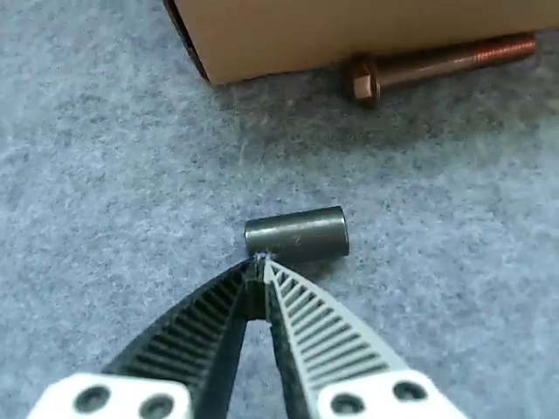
From the spot at (203,40) to the loose copper bolt near (436,63) it is 8.6 centimeters.
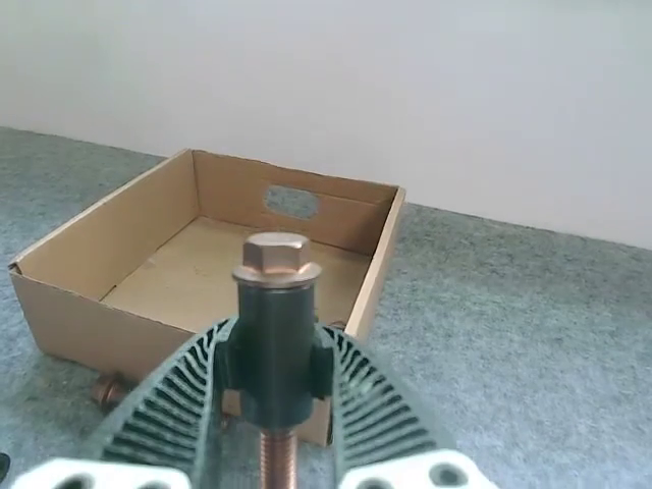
From the white wall near (458,102) to the spot at (228,186) it is 21.6 centimeters.
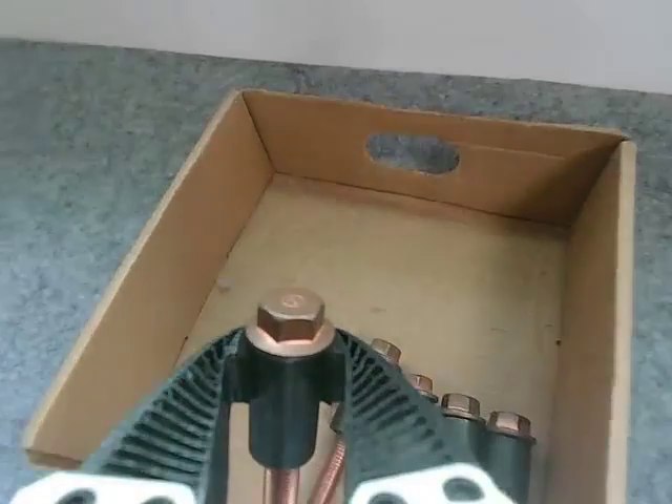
From the spot at (256,281) to the spot at (507,103) it is 19.8 centimeters.
